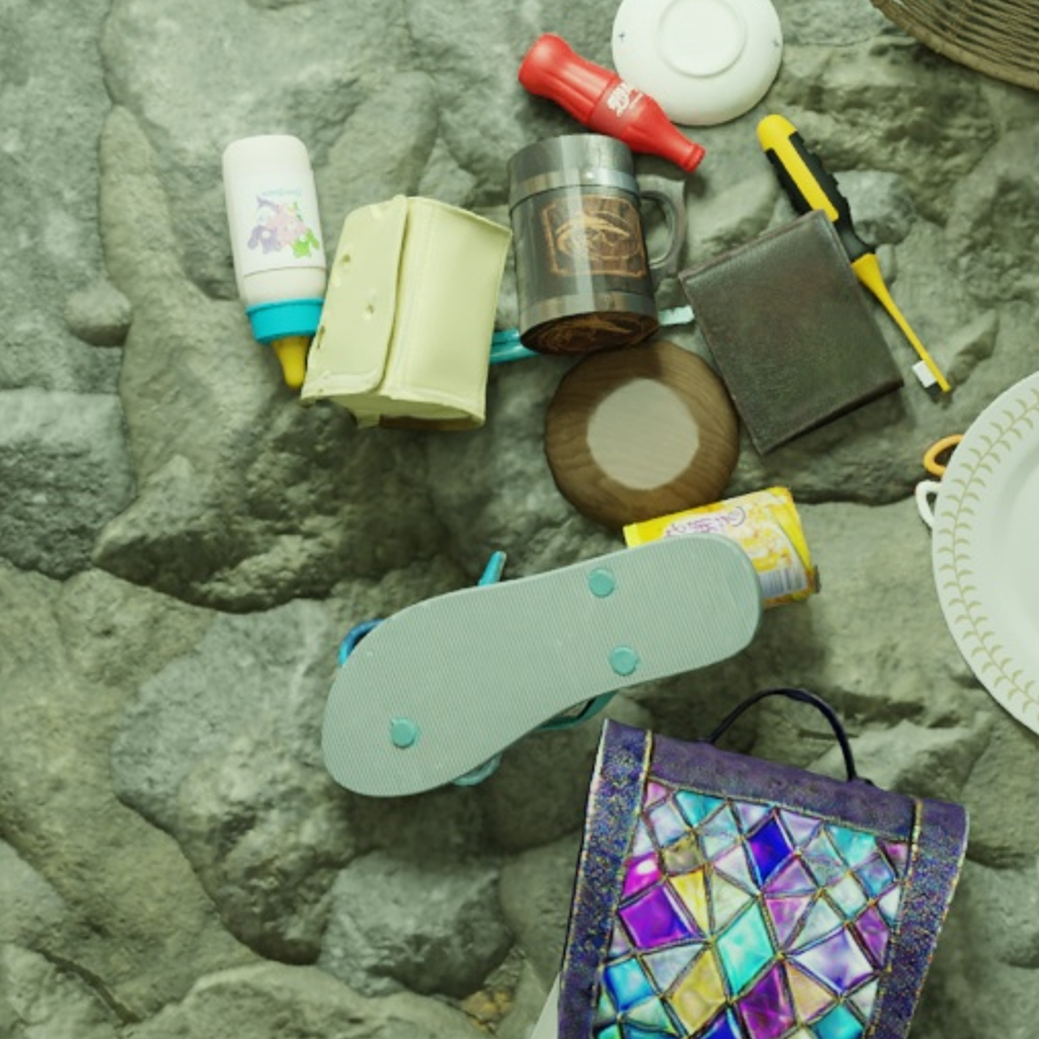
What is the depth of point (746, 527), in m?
1.046
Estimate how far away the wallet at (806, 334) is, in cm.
110.8
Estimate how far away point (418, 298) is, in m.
1.014
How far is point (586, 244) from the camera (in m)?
1.052
